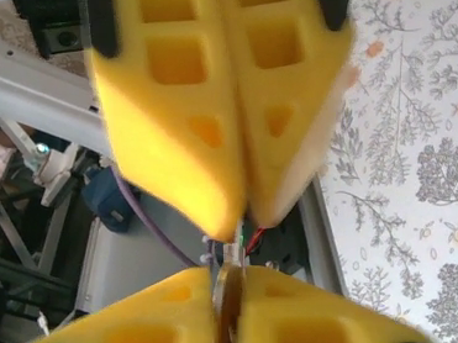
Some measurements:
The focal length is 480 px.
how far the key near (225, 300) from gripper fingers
1.6 cm
